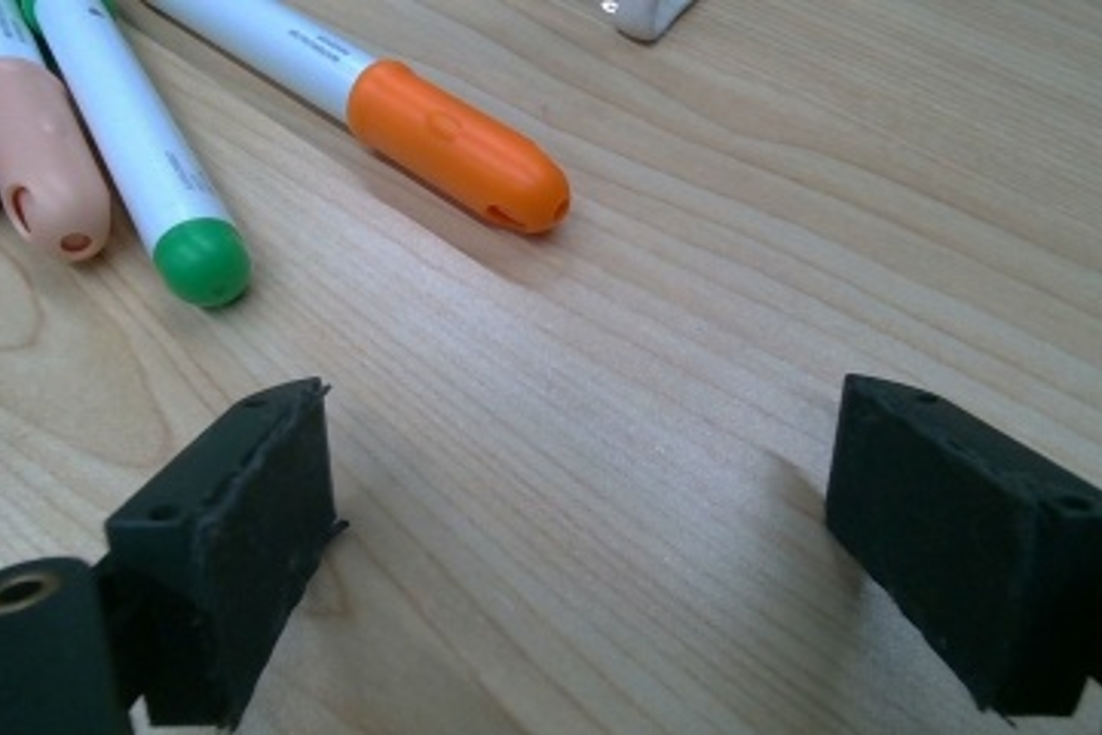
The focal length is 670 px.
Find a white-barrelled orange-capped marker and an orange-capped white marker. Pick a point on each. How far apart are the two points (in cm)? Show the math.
White-barrelled orange-capped marker: at (50, 185), depth ≈ 11.8 cm
Orange-capped white marker: at (405, 117), depth ≈ 12.5 cm
Difference across the image ≈ 6.4 cm
Depth difference = 12.5 - 11.8 = 0.7 cm
Distance = sqrt(difference across the image^2 + depth difference^2) = sqrt(6.4^2 + 0.7^2) = 6.4 cm
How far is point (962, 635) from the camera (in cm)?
6.7
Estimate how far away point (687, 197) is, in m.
0.136
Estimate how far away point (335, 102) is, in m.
0.134
